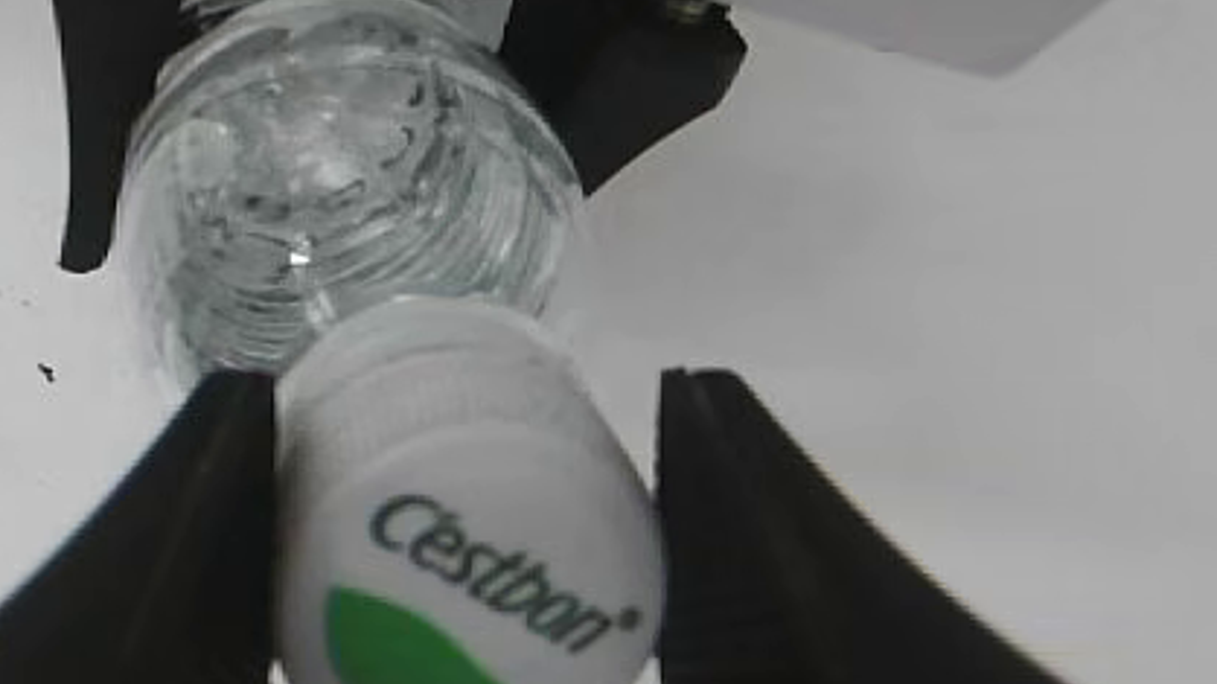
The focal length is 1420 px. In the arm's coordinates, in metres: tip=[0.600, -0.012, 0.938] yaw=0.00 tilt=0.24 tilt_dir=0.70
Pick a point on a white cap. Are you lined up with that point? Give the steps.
White cap: pixel (467, 571)
Spot straight below the gripper: (473, 485)
Offset right in the image: about -0.004 m
Offset up in the image: about 0.002 m
Image right, in the arm's axes = (cos(yaw), sin(yaw)) = (cos(0.00), sin(0.00)) = (1.000, 0.000)
Image up, in the arm's axes = (-sin(yaw), cos(yaw)) = (0.000, 1.000)
Move = offset right * image right + offset up * image up = -0.004 * (1.000, 0.000) + 0.002 * (0.000, 1.000) = (-0.004, 0.002) m
Goal = tip + move = (0.600, -0.012) + (-0.004, 0.002) = (0.596, -0.010) m
Distance to move = sqrt((-0.004)^2 + 0.002^2) = 0.004 m
Lined up (within 0.02 m)? 0.004 < 0.02, so yes
